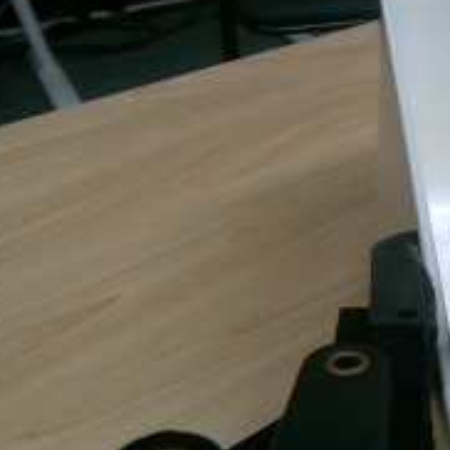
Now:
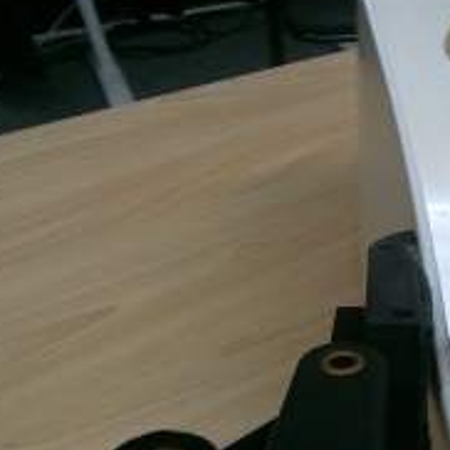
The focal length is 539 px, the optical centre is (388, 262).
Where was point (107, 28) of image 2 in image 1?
[45, 27]
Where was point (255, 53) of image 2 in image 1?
[204, 48]
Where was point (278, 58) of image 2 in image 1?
[232, 52]
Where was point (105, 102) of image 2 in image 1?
[49, 105]
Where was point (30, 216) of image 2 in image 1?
[15, 214]
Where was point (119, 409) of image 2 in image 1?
[137, 392]
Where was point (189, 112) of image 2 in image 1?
[164, 104]
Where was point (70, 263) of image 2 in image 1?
[64, 257]
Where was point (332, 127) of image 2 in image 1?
[310, 113]
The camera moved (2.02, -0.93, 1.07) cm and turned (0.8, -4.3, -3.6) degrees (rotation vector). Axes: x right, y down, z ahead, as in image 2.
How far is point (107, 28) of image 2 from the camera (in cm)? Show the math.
In image 1: (45, 27)
Lens distortion: small
Corrected for the turn = (45, 27) rotated by (-0.8, 4.3, 3.6) degrees = (115, 27)
Parallax in x = 115 - 107 = 8 px, too small to triangulate
Depth by eye ≈ 179.1 cm
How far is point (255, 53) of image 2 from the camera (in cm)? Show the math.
In image 1: (204, 48)
Lens distortion: small
Corrected for the turn = (204, 48) rotated by (-0.8, 4.3, 3.6) degrees = (262, 52)
Parallax in x = 262 - 255 = 7 px, too small to triangulate
Depth by eye ≈ 178.1 cm
